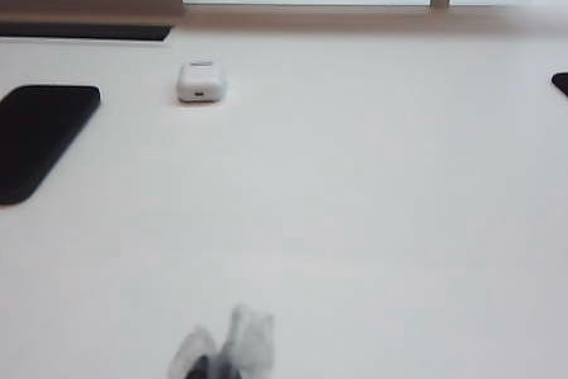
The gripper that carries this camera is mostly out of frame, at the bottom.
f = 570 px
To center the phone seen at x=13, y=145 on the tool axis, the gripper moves 7.6 inches to the left and 5.9 inches down.
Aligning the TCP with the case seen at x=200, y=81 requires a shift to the left.
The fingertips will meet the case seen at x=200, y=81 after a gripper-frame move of 2.4 inches to the left, 5.4 inches down and 15.7 inches forward.
